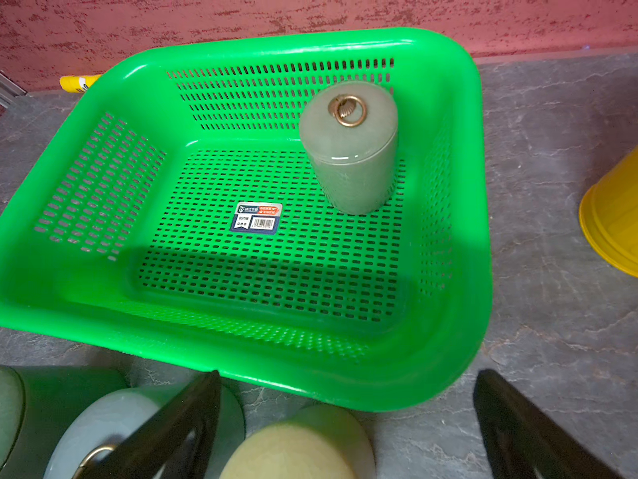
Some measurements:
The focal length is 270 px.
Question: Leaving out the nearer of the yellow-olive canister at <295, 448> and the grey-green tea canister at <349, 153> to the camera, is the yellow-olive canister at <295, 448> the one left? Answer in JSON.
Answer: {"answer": "no"}

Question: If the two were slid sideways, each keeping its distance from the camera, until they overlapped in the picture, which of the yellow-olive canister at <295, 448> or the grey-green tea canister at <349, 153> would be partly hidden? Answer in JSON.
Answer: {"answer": "the grey-green tea canister"}

